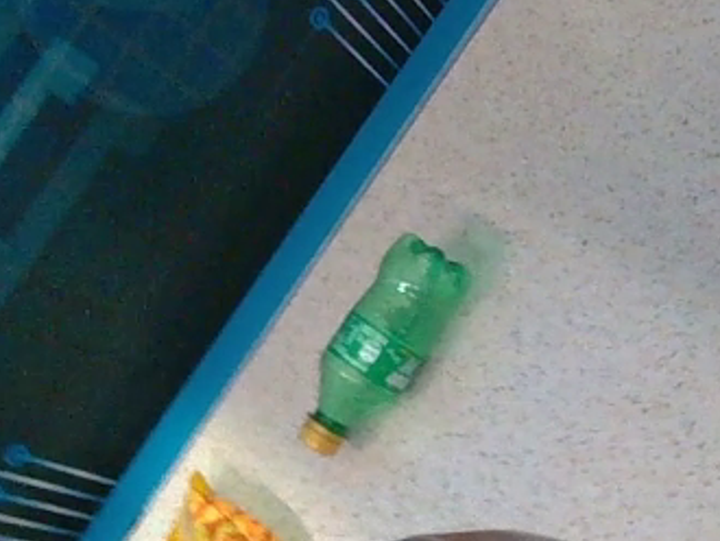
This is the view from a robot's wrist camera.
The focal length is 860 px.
Operator: Where along the depth axis is point (169, 14), counting from the camera?
Robot: 65.3 cm
Operator: In this picture, how far from the camera is the green bottle near (382, 347)?
Robot: 56.9 cm
Operator: depth from camera for point (315, 308)
Robot: 70.4 cm
Operator: What's the z-distance of point (265, 430) from the camera?
Robot: 67.7 cm
Operator: Measure the straight-line distance from point (169, 14) to point (153, 5).
Robot: 1.2 cm
Operator: Which is closest to the camera between point (361, 40) and point (153, 5)?
Robot: point (153, 5)
Operator: Looking at this photo, what's the depth of point (66, 437)?
Robot: 73.5 cm
